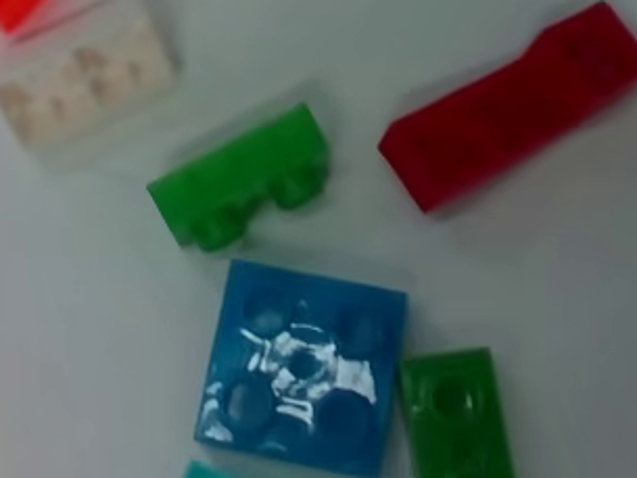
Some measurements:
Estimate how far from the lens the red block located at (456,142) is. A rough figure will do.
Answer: 9 inches
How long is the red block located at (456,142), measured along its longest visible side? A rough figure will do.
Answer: 2 inches
